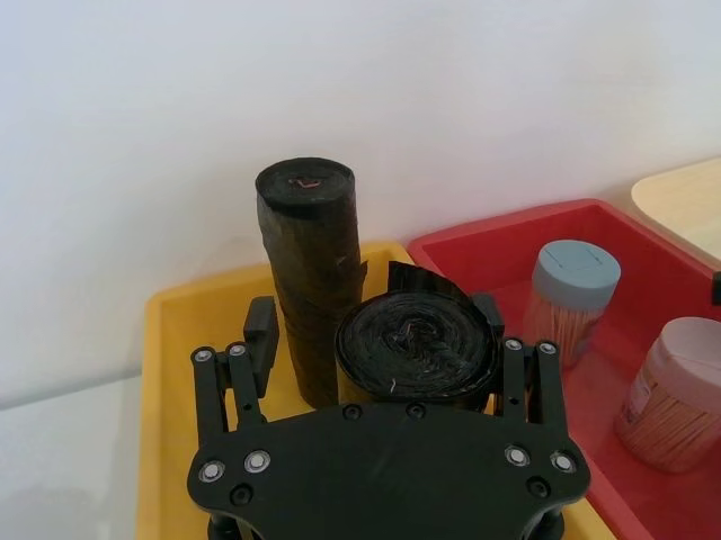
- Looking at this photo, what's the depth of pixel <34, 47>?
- 8.1 inches
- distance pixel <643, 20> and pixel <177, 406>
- 16.1 inches
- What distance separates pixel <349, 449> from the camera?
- 4.0 inches
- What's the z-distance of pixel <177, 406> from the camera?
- 9.6 inches
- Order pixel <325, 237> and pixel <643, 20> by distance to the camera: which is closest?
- Pixel <325, 237>
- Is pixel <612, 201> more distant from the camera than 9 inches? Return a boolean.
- True
